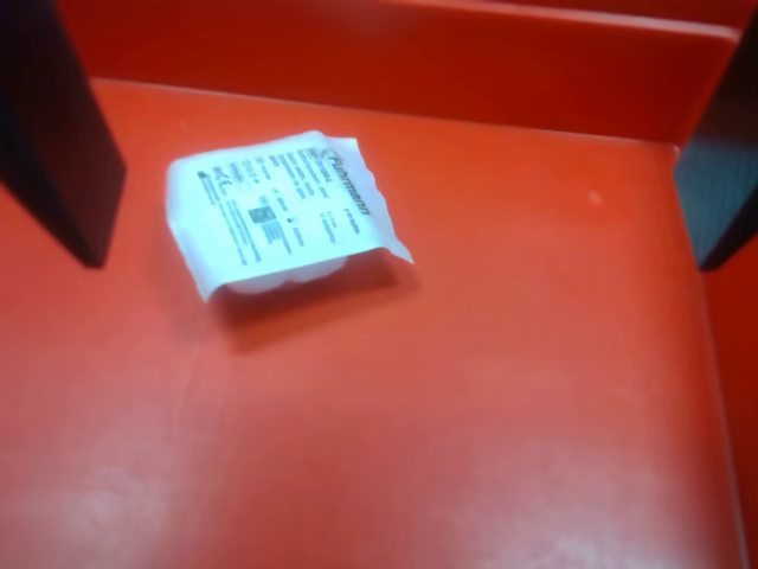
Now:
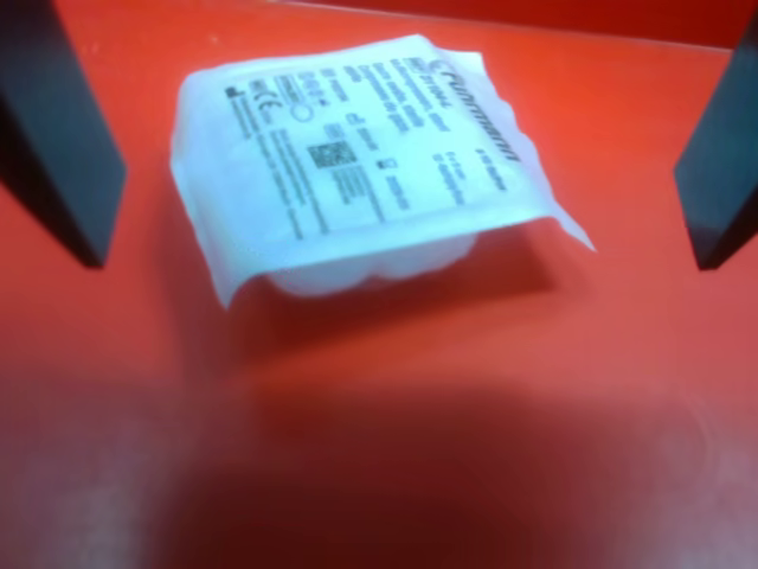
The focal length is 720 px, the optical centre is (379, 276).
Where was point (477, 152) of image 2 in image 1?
[345, 210]
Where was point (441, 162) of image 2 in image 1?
[323, 218]
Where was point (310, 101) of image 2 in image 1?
[249, 180]
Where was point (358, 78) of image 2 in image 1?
[277, 164]
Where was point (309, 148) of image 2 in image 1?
[249, 211]
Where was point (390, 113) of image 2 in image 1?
[296, 187]
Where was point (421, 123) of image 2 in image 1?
[313, 193]
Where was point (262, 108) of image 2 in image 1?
[220, 185]
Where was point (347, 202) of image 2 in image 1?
[270, 242]
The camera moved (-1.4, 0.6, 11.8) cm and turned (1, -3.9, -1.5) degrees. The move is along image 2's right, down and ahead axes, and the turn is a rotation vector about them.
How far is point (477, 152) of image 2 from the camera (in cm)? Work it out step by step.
Match in image 1: (345, 210)
Lens distortion: small
With the camera's turn undone = (345, 210) rotated by (-1, 3.9, 1.5) degrees = (396, 222)
Parallax in x = 396 - 477 = -81 px
Pixels from centre = 396 - 379 = 17 px
Depth = (focal length · move right - pixels from centre · move ahead) / parallax = (720 · (-1.4) - 17 · 11.8) / (-81) = (-1008 - 200.6) / (-81) = -1208.6 / (-81) = 14.9 cm
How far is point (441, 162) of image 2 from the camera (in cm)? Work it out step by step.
Match in image 1: (323, 218)
Lens distortion: small
With the camera's turn undone = (323, 218) rotated by (-1, 3.9, 1.5) degrees = (374, 230)
Parallax in y = 230 - 162 = 68 px
Pixels from centre = 230 - 276 = -46 px
Depth = (focal length · move down - pixels from centre · move ahead) / parallax = (720 · 0.6 - (-46) · 11.8) / 68 = (432 - (-542.8)) / 68 = 974.8 / 68 = 14.3 cm
